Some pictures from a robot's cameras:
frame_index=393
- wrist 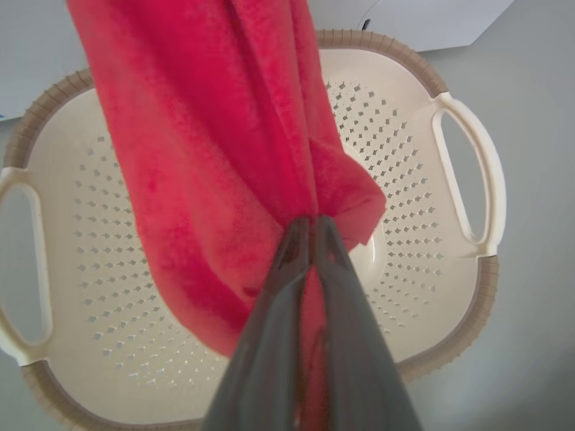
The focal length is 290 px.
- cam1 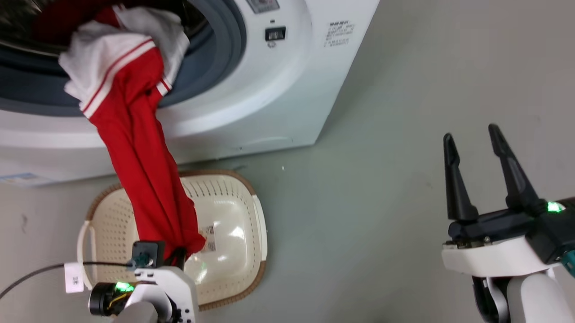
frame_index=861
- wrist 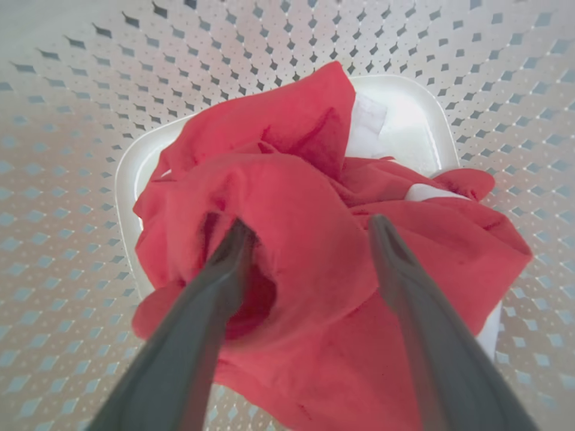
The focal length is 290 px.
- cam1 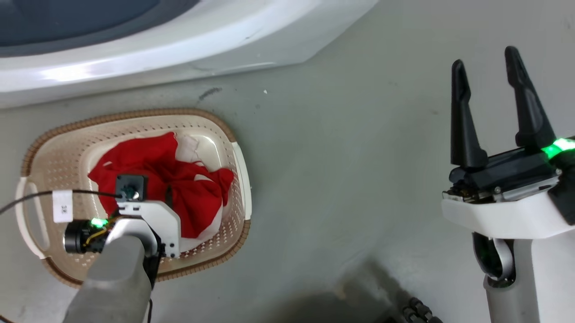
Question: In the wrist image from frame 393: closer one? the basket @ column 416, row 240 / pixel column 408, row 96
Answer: pixel column 408, row 96

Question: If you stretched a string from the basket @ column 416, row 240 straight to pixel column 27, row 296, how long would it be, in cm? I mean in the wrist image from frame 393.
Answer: 41

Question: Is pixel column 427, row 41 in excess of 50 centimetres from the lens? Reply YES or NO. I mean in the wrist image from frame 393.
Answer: NO

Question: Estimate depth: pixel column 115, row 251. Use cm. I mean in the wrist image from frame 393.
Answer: 24

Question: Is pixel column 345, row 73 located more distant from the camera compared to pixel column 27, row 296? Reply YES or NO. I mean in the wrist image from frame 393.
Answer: NO

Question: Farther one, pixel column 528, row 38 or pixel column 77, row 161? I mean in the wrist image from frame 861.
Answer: pixel column 77, row 161

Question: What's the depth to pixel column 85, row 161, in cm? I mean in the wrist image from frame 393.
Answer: 22

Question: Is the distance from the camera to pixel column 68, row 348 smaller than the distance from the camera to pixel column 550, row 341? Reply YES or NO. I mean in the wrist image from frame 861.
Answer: NO

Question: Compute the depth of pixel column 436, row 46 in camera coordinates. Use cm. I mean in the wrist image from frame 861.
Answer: 15

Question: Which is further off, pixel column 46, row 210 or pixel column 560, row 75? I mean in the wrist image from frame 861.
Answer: pixel column 46, row 210

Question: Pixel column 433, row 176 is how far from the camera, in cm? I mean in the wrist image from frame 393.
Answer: 24

